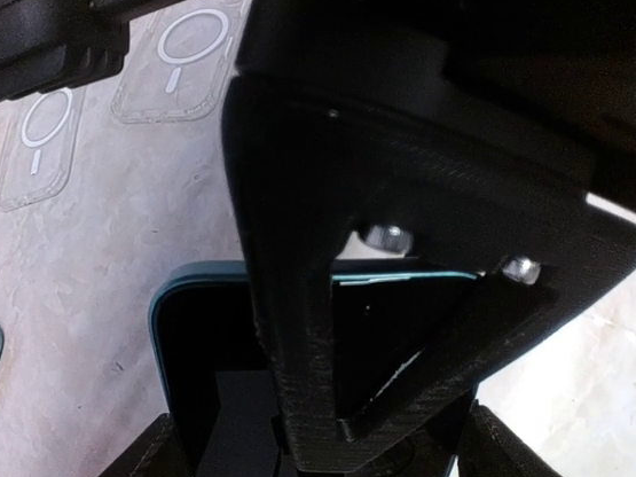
Between the point at (406, 312) and the point at (60, 461), the more distant from the lens is the point at (60, 461).
Between the point at (597, 317) and the point at (202, 147), the more distant from the lens is the point at (202, 147).
Between the point at (7, 280) and the point at (368, 300), the more distant from the lens is the point at (7, 280).
distance from the point at (202, 147) to the point at (7, 280) is roughly 160 mm
